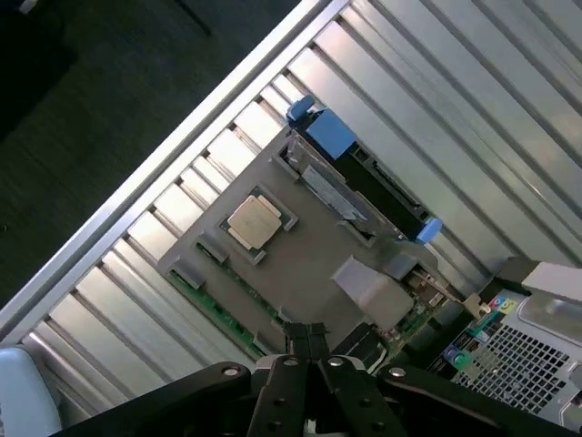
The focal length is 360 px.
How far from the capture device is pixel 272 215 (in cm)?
35.5

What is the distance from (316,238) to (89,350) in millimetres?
266

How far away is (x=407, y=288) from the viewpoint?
351mm

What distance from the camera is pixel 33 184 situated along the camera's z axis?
119.7cm

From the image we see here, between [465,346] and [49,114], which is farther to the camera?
[49,114]

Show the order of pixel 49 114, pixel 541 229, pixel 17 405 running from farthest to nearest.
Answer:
pixel 49 114 → pixel 541 229 → pixel 17 405

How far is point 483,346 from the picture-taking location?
32.9cm

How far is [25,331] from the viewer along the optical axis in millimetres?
370

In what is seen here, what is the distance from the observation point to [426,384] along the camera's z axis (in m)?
0.095

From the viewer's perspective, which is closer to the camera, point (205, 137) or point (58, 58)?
point (205, 137)

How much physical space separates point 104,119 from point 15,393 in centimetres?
106.8

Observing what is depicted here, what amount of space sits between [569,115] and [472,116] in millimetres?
107

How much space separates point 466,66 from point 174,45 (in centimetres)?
110.0

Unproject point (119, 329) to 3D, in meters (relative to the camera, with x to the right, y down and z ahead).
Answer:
(-0.180, 0.112, 0.374)

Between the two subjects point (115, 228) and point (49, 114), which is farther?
point (49, 114)

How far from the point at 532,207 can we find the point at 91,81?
1325 mm

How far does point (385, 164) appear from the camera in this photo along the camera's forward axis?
0.380 metres

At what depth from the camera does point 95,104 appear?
1201 mm

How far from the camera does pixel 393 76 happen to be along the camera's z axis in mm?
380

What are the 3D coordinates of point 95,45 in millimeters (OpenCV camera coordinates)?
(-662, -599, 1201)

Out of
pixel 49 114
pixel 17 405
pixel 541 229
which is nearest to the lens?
pixel 17 405

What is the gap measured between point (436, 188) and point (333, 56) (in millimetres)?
178

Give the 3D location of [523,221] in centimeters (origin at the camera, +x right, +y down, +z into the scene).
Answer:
(25.4, -0.1, 38.6)
